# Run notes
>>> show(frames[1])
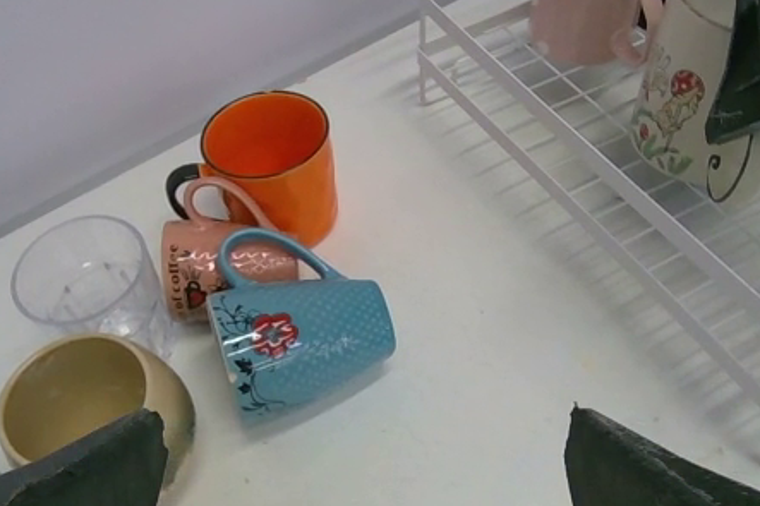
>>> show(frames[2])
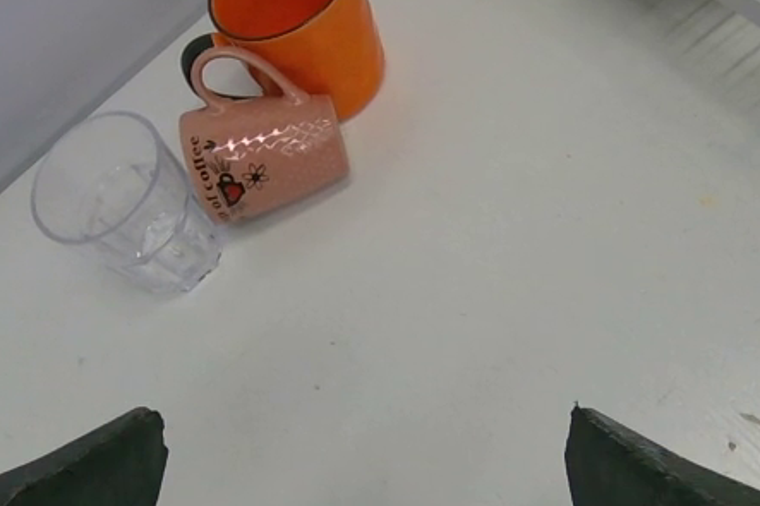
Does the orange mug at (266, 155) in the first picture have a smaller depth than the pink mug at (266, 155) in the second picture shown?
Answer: No
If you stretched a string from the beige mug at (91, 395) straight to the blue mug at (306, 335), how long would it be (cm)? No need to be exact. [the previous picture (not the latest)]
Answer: 13
